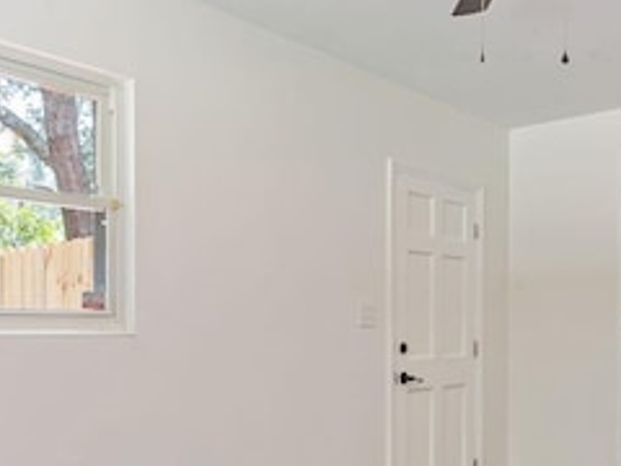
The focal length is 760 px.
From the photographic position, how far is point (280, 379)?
11.1 feet

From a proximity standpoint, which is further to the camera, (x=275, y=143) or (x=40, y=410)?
(x=275, y=143)

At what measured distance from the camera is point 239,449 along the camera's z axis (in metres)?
3.17

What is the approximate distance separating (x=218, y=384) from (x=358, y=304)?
3.16 feet

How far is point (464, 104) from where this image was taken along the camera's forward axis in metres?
4.54

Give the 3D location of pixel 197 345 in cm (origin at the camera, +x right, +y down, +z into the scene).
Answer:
(-45, 47, 307)

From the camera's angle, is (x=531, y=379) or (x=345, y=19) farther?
(x=531, y=379)

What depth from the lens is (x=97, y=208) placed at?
2.87 meters

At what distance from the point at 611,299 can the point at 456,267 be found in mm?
962

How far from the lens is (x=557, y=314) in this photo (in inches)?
185

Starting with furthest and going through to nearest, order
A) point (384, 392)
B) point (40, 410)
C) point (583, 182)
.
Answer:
point (583, 182)
point (384, 392)
point (40, 410)

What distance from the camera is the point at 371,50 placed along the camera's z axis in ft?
12.2

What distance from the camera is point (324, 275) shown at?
3.66 metres

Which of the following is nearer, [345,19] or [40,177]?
[40,177]

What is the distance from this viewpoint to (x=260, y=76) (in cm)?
347

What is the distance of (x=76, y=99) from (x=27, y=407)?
1.14 meters

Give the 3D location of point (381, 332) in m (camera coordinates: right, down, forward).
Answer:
(0.38, 0.53, 3.92)

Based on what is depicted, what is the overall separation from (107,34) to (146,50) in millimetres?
167

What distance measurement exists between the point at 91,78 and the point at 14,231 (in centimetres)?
64

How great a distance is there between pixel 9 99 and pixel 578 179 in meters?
3.36

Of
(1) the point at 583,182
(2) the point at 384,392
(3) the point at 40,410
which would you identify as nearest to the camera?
(3) the point at 40,410

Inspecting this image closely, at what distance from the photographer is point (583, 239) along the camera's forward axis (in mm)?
4654

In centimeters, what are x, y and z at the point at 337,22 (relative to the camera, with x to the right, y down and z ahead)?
(13, -89, 340)
